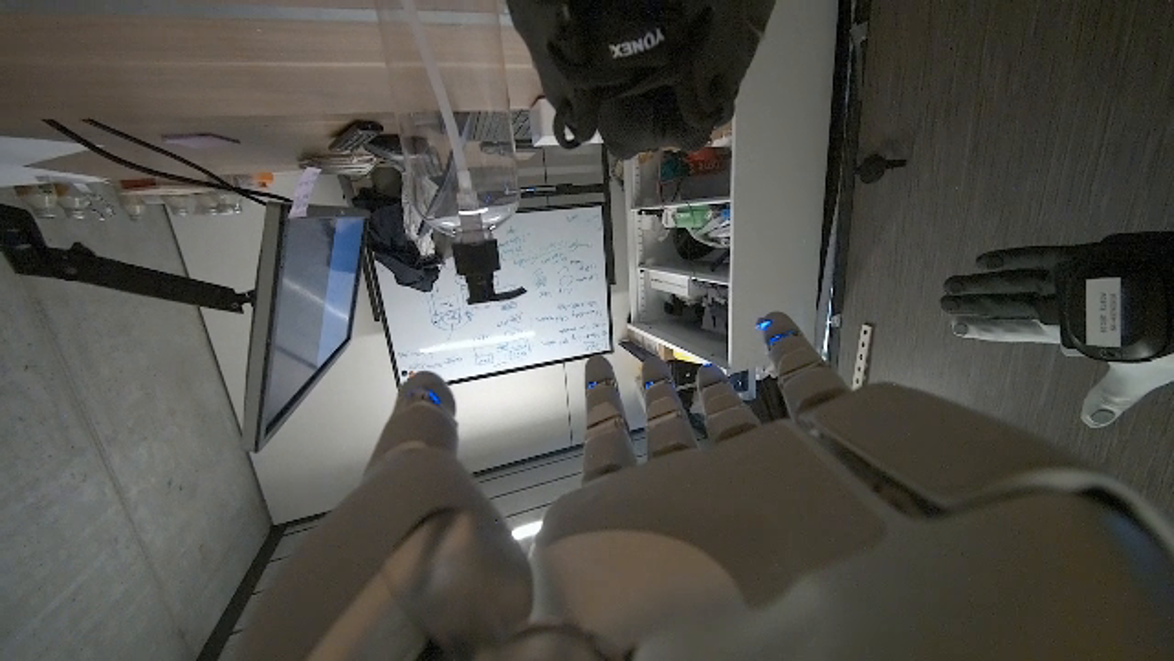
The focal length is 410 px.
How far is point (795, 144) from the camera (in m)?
1.537
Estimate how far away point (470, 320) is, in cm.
213.3
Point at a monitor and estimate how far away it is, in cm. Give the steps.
Location: (307, 267)
Edge pixels: (292, 409), (315, 208)
Apparent size = sqrt((315 - 292)^2 + (409 - 208)^2) = 202 px
Physical size: about 35.8 cm
Depth = focal length * physical size / apparent size = 410 * 35.8 / 202 = 72.7 cm
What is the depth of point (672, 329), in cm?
229.0
